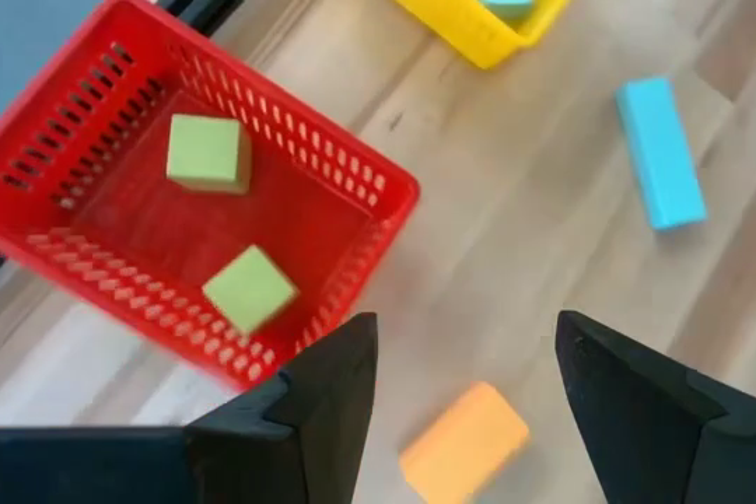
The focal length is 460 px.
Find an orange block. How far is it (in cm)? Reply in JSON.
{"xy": [476, 436], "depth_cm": 22.2}
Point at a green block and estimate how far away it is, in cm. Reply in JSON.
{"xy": [249, 289], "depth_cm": 20.7}
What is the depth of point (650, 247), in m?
0.28
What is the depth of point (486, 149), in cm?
26.7
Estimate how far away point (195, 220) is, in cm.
23.4
